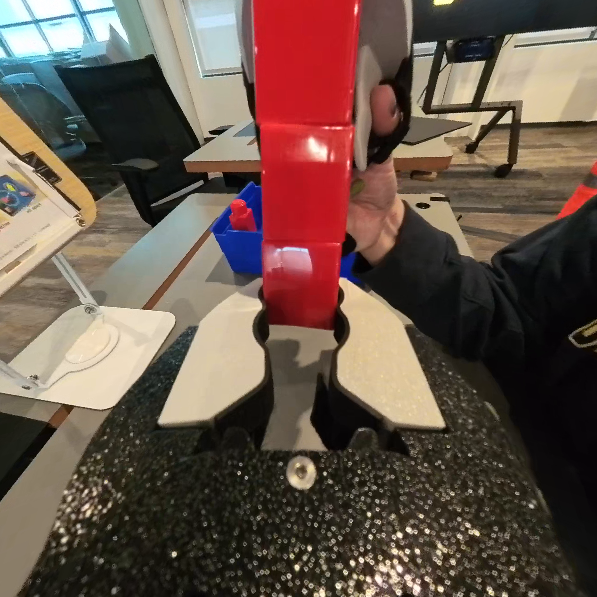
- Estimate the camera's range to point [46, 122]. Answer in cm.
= 247.4
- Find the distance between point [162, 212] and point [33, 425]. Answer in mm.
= 1125
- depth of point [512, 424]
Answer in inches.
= 11.1
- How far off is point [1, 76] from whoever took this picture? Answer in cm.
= 277.0
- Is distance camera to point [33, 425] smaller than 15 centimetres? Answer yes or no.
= No.
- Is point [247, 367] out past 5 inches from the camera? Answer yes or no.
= No.
